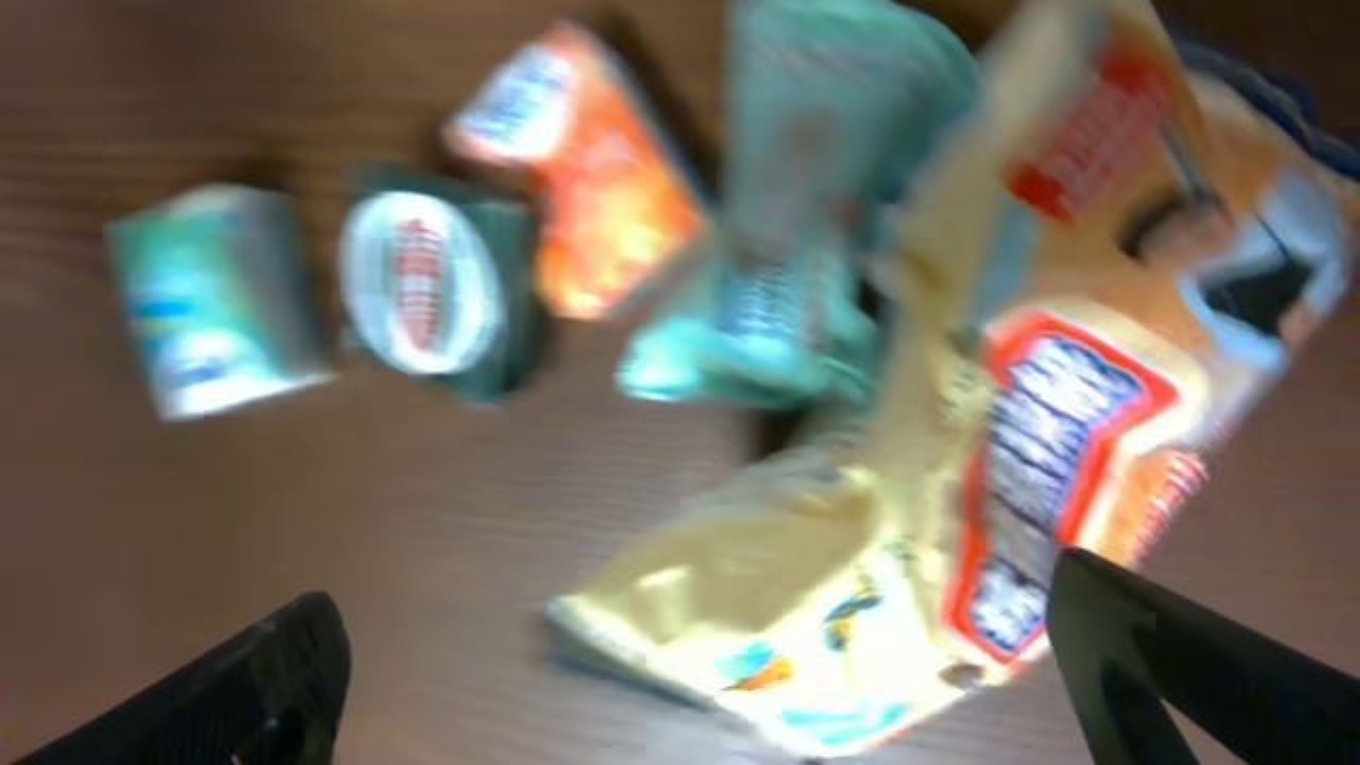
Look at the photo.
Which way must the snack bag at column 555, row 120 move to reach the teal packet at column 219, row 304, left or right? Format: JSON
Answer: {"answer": "left"}
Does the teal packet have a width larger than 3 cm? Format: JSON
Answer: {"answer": true}
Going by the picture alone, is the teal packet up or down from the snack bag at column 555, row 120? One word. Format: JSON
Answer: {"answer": "down"}
